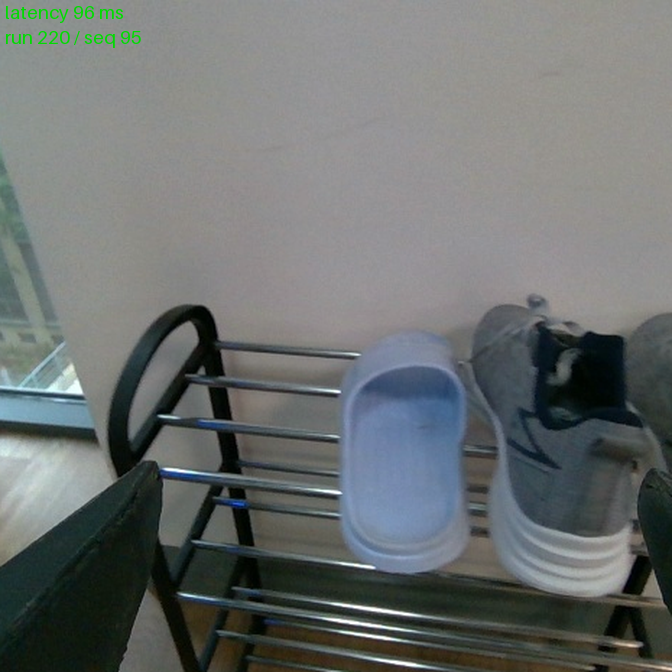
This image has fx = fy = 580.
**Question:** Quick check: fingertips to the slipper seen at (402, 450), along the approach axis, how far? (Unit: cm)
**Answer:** 25.8 cm

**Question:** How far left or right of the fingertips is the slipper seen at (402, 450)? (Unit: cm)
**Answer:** 2.7 cm right

